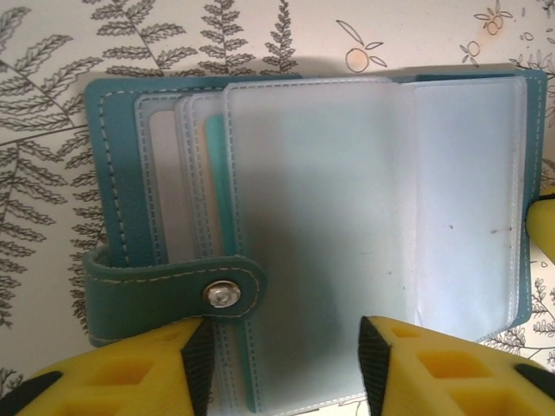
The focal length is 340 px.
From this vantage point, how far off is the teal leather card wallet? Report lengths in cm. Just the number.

9.3

